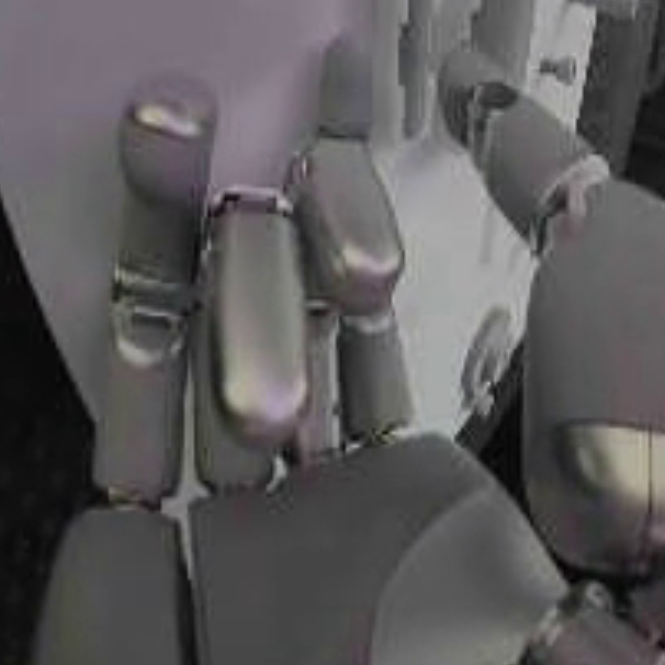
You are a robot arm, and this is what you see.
So how far away from us is the point at (406, 70) in this picture (inches)? Return JSON.
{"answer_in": 5.2}
So how far away from us is the point at (51, 288) in this picture (inches)? Return JSON.
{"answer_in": 3.8}
So how far away from us is the point at (485, 324) in this picture (inches)? Return JSON.
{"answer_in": 12.5}
So how far away from us is the point at (251, 27) in this picture (inches)? Return JSON.
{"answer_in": 3.9}
So how far away from us is the point at (281, 133) in this picture (inches)? Return JSON.
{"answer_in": 4.8}
So how far away from us is the point at (47, 14) in this picture (inches)? Return JSON.
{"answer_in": 2.7}
